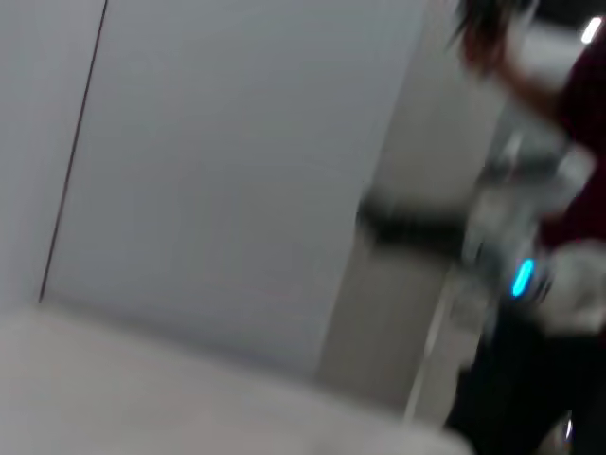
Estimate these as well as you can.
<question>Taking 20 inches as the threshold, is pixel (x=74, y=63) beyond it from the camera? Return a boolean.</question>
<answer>True</answer>
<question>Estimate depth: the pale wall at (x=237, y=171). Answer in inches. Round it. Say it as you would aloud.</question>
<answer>Thirty inches.</answer>
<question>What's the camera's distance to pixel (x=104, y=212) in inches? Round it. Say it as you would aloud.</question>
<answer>Thirty-one inches.</answer>
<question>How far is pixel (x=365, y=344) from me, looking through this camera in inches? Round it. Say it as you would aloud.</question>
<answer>Sixty-four inches.</answer>
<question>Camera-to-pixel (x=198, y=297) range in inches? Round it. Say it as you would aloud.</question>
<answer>Thirty-two inches.</answer>
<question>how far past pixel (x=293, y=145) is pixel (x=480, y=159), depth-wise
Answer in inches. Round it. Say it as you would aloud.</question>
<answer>Forty inches.</answer>
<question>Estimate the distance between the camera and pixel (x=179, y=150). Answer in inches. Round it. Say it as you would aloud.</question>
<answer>Thirty inches.</answer>
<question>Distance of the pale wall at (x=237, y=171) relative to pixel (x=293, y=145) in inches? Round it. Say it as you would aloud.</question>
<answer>Three inches.</answer>
